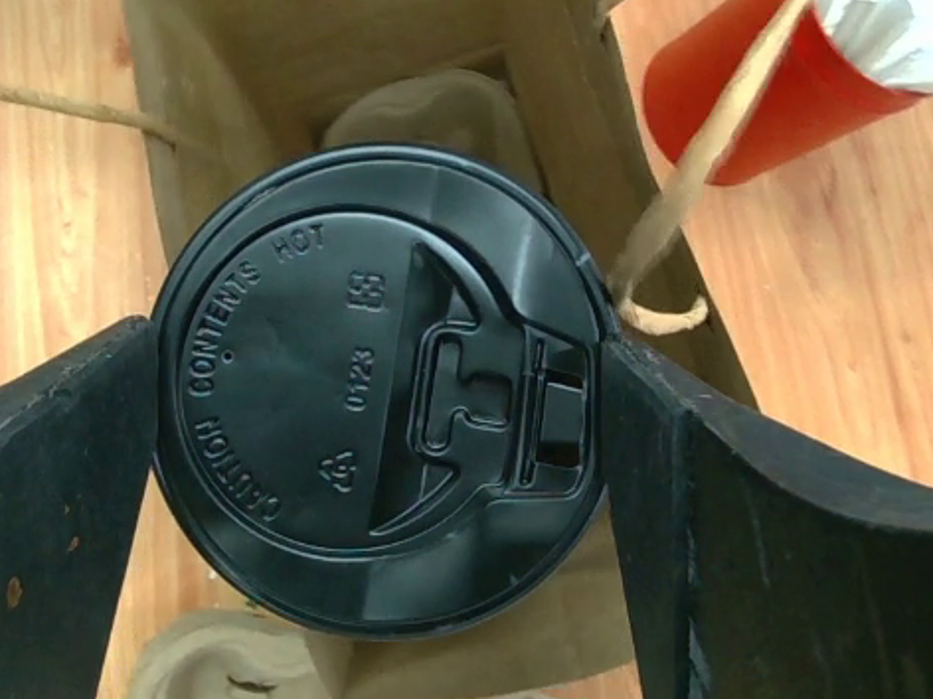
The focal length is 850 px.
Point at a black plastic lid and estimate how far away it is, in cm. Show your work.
Position in the image: (386, 320)
Edges: (386, 147), (386, 636)
Size in pixels = 636 - 147 = 489 px
Actual size ~ 8.2 cm
Distance from the camera = focal length * actual size / size in pixels = 850 * 8.2 / 489 = 14.3 cm
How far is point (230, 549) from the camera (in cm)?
13.9
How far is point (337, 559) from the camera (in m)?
0.139
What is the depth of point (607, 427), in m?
0.134
